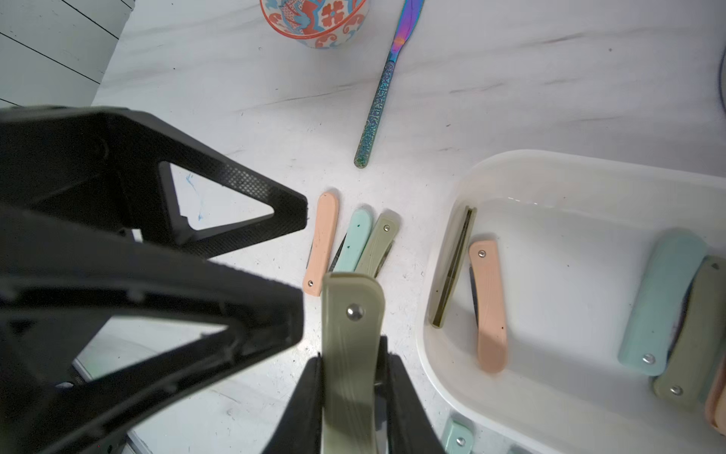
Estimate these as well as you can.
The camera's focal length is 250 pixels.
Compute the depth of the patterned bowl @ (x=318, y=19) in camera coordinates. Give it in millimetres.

284 millimeters

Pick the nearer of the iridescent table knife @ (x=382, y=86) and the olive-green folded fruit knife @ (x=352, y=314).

the olive-green folded fruit knife

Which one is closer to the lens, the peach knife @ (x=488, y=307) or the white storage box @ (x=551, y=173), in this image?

the white storage box

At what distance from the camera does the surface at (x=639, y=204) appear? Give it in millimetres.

176 millimeters

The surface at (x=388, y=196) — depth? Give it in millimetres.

253 millimeters

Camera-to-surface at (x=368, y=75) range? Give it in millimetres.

271 millimeters

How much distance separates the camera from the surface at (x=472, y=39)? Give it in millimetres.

245 millimeters

